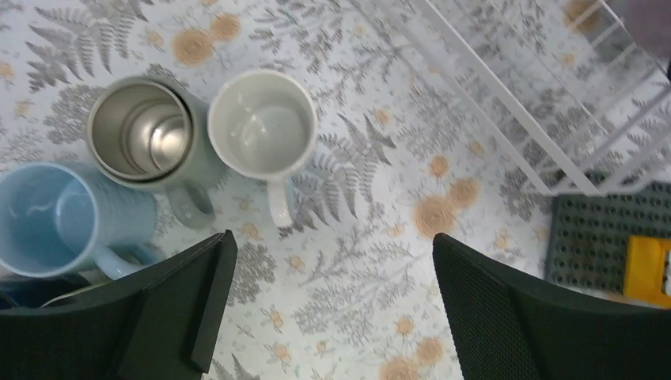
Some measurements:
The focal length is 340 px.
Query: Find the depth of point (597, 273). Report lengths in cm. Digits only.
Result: 36.0
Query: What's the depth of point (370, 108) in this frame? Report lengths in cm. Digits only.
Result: 36.4
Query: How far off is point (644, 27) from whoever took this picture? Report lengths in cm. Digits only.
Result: 32.0
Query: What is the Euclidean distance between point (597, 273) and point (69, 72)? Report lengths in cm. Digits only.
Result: 59.8
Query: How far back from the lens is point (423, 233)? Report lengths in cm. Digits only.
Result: 36.3
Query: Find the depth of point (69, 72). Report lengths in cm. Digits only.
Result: 35.2
